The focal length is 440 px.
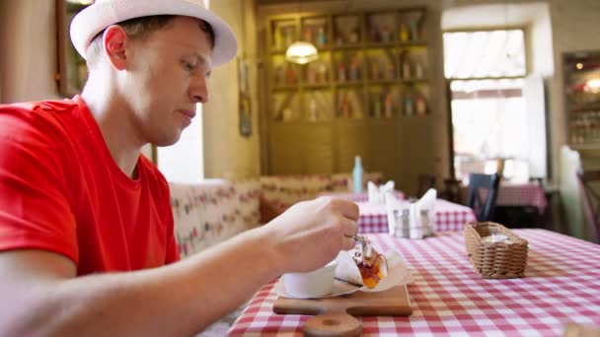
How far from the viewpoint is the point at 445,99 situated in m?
6.64

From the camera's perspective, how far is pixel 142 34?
0.96 meters

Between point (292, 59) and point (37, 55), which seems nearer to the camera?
point (37, 55)

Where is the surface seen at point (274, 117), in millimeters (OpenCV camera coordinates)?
(-382, -771, 6719)

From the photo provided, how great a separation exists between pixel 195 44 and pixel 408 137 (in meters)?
5.71

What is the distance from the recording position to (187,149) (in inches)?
142

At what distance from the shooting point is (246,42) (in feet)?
18.8

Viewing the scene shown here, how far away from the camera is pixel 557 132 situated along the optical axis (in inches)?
245

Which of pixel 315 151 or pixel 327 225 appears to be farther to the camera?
pixel 315 151

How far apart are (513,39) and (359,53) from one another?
8.00 feet

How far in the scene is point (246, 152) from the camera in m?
5.61

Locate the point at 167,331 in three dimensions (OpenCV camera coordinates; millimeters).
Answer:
(-169, 208, 563)

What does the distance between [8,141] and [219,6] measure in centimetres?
399

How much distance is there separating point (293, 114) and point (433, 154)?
2.15 meters

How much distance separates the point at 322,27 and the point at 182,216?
16.1 ft

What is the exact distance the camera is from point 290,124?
665 centimetres

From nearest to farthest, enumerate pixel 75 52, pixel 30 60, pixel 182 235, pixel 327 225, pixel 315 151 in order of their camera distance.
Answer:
pixel 327 225 → pixel 30 60 → pixel 75 52 → pixel 182 235 → pixel 315 151

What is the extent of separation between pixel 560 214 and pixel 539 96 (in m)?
1.69

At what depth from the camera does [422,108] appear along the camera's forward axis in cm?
641

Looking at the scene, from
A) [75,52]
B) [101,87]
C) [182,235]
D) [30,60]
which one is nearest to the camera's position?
[101,87]

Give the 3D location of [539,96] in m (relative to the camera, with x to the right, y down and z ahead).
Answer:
(3.42, -1.04, 6.33)

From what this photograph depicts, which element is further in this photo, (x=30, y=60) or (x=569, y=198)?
(x=569, y=198)

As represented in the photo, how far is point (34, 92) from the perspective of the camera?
1.53m
